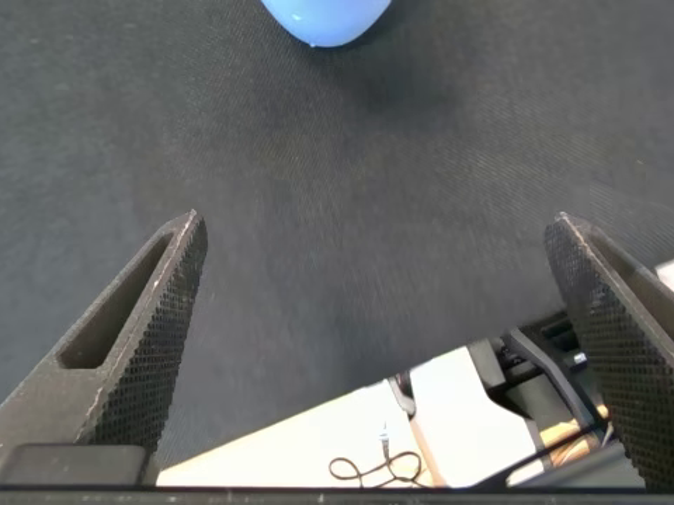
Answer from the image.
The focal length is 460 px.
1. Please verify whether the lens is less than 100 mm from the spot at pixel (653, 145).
no
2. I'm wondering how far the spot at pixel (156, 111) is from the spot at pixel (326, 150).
87 mm
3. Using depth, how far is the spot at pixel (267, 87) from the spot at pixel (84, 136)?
95 mm
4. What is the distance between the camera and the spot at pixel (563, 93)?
224 mm
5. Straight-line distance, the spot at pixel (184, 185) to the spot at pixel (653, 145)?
234 mm
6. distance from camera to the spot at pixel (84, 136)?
224 mm
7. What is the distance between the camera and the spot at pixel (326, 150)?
225 mm
